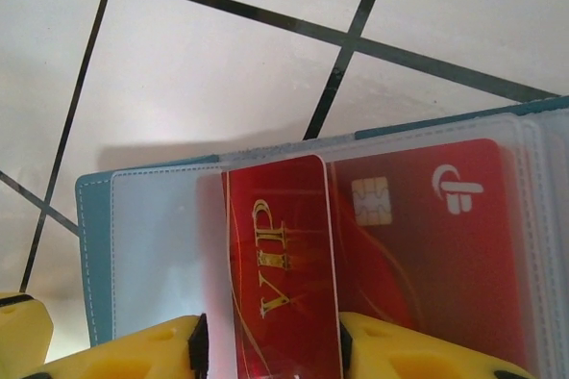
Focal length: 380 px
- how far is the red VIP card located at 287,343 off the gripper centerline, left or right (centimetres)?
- right: 0.4cm
